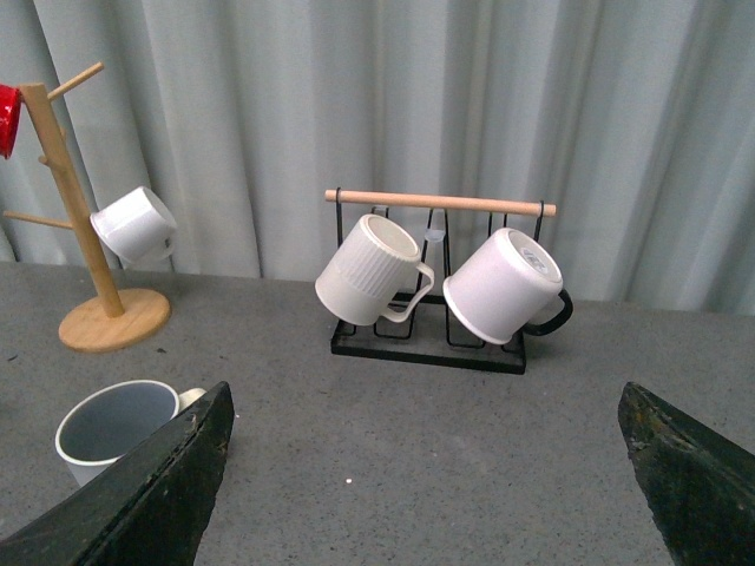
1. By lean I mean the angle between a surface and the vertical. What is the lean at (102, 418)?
9°.
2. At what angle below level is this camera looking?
30°.
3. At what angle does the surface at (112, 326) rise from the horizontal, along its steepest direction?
1°.
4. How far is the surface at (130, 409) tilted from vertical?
7°.
